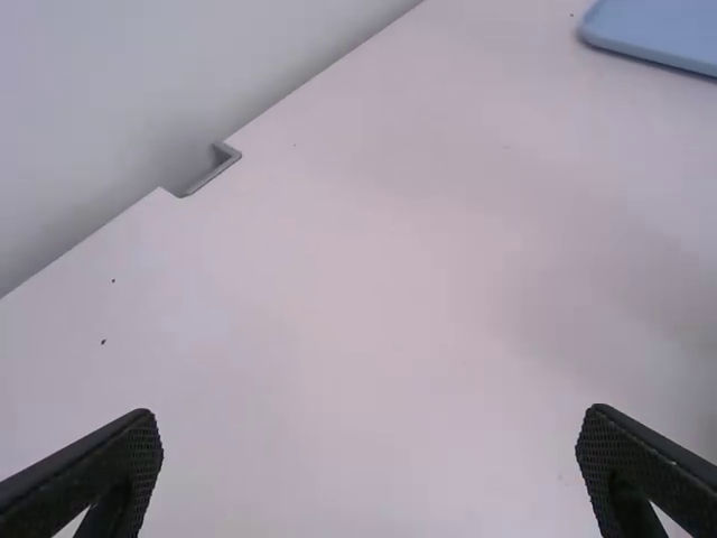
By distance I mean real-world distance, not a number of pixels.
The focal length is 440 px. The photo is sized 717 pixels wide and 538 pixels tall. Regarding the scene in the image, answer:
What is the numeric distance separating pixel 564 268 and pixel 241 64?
0.32m

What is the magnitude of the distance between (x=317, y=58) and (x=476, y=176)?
0.24 metres

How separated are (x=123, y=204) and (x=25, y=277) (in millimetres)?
90

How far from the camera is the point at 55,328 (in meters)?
0.28

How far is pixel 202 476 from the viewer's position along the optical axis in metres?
0.22

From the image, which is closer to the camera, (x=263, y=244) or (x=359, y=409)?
(x=359, y=409)

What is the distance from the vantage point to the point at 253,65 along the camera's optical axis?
0.40 meters

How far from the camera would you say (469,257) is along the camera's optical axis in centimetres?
29.7

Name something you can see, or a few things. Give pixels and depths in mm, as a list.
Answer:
- blue tray [660, 27]: 451 mm
- grey notch [219, 169]: 365 mm

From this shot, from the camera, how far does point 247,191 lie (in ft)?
1.15

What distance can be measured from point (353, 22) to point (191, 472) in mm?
463

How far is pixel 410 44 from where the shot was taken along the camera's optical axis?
0.47 m

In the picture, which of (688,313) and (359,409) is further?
(688,313)

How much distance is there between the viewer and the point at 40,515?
2.44 inches

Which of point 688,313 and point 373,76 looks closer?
point 688,313

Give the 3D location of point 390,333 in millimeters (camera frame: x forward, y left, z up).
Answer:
(266, -13, -36)

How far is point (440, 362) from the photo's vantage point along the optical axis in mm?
253

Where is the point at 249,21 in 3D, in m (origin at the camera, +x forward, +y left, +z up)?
(0.378, 0.104, 0.219)
